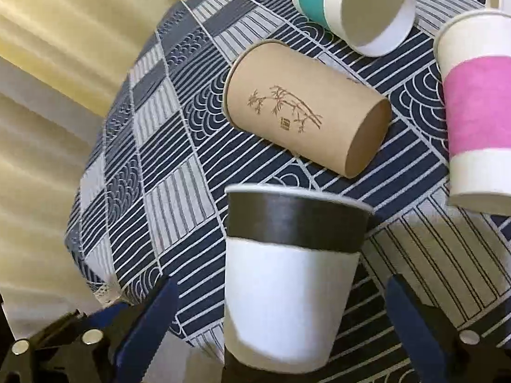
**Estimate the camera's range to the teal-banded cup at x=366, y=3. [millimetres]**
153

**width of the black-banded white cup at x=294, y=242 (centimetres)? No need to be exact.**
6

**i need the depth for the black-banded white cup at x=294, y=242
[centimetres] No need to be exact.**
11

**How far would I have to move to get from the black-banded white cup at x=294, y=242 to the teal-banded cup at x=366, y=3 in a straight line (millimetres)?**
166

